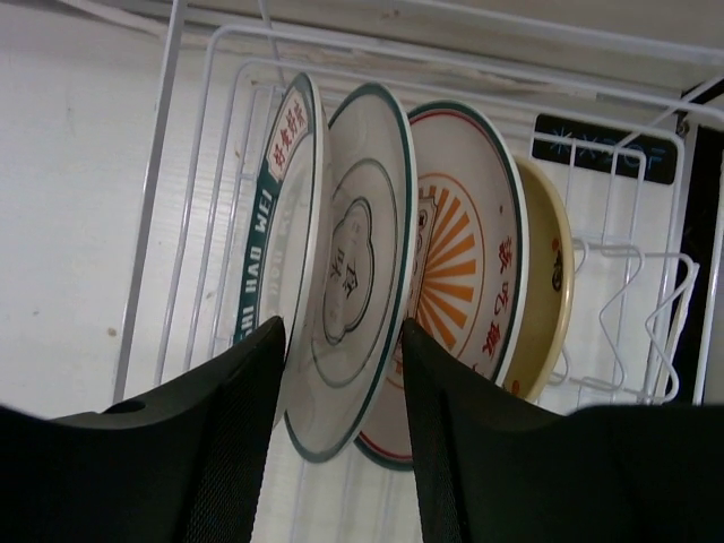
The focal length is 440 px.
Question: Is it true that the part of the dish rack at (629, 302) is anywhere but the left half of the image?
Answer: Yes.

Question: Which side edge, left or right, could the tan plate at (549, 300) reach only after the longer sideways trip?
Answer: Left.

